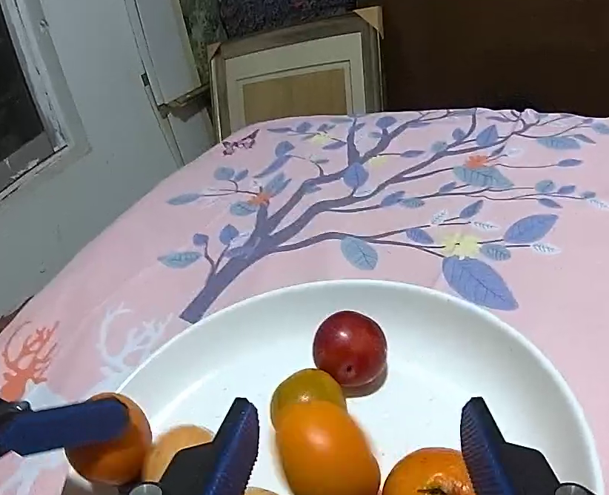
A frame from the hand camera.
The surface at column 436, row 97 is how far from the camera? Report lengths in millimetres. 1235
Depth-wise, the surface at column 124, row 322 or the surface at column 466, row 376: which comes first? surface at column 466, row 376
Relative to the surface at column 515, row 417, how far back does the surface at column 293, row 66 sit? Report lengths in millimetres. 1192
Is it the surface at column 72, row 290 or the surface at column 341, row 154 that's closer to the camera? surface at column 72, row 290
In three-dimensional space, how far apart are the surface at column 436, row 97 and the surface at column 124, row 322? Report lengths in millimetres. 1139
